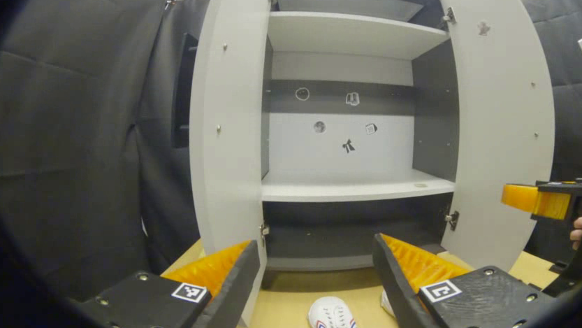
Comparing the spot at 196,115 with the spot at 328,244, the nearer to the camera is the spot at 196,115.
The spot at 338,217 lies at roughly 71.5cm from the camera.
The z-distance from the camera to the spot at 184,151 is 91.2cm.
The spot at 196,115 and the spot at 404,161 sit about 70.1cm from each other.
